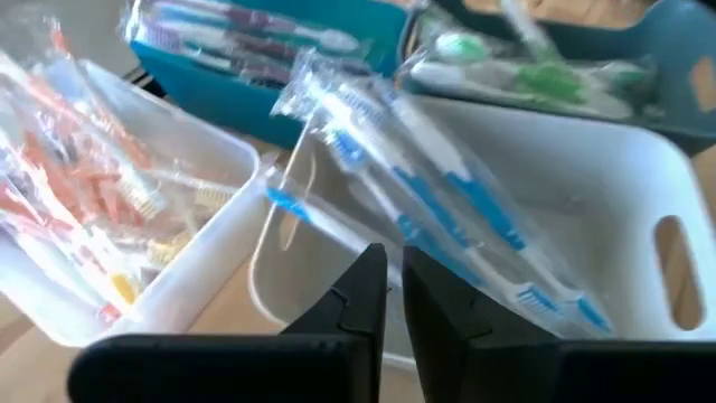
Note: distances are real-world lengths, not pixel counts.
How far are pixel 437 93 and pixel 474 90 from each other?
23 millimetres

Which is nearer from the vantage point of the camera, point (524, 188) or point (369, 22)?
point (524, 188)

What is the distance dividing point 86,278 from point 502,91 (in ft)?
0.86

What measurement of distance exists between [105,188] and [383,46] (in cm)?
22.7

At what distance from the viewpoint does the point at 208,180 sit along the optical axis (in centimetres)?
23.6

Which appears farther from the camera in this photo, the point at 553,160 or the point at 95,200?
the point at 553,160

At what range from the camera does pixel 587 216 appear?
243 mm

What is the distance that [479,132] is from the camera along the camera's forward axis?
0.718ft

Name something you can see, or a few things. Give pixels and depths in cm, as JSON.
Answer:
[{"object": "white bin", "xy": [582, 179], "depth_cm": 22.9}, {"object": "blue toothbrushes", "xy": [434, 203], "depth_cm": 19.8}]

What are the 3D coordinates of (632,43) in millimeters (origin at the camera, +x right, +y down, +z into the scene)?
(222, -132, 292)

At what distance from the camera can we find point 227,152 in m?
0.23

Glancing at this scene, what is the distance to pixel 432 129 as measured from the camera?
0.20 m

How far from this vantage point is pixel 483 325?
62 mm

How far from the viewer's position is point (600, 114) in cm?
25.6

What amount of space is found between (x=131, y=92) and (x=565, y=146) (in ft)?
0.92

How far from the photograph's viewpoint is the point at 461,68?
219 millimetres

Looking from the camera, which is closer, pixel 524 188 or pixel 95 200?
pixel 95 200

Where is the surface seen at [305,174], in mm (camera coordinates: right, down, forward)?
(-29, -16, 195)
